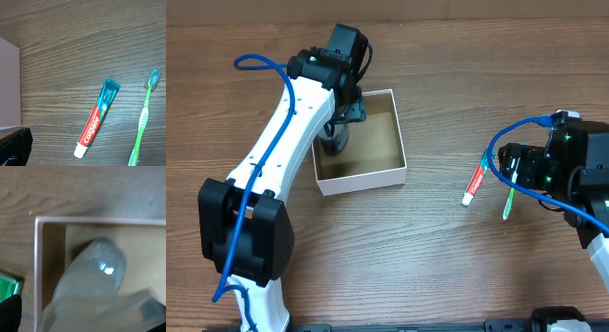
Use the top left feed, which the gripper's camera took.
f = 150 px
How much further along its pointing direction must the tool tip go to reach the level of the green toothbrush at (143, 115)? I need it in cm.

The green toothbrush at (143, 115): 13.2 cm.

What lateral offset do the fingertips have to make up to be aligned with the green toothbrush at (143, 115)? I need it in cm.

Roughly 7.0 cm right for the green toothbrush at (143, 115).

